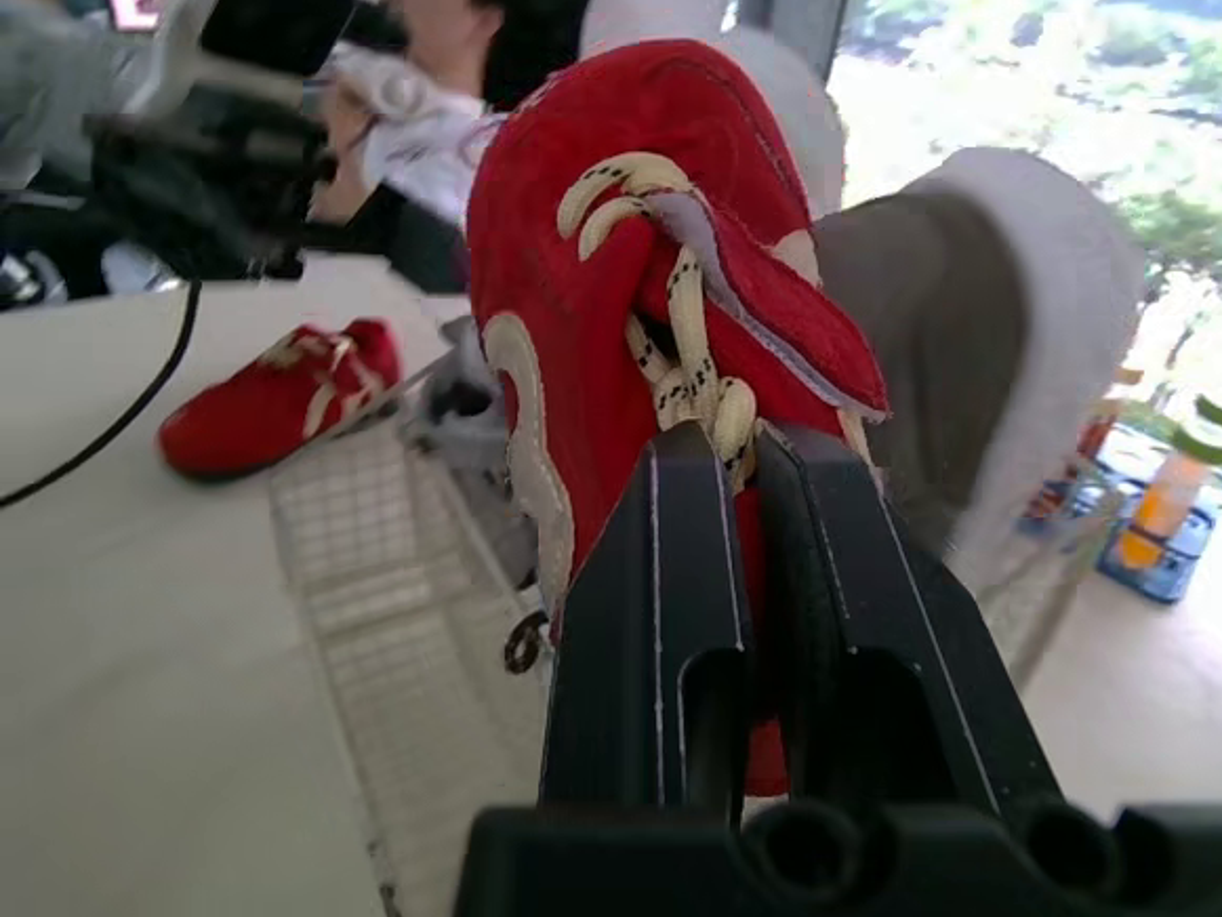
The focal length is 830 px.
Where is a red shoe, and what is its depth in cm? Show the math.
Position in the image: (255, 417)
Edges: (174, 468), (387, 330)
Span in pixels = sqrt((387 - 174)**2 + (468 - 330)**2) = 254 px
Actual span ~ 16.6 cm
Distance from the camera = focal length * actual span / span in pixels = 830 * 16.6 / 254 = 54.2 cm
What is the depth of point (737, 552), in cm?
6.9
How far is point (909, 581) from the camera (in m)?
0.068
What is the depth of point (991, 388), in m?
0.226
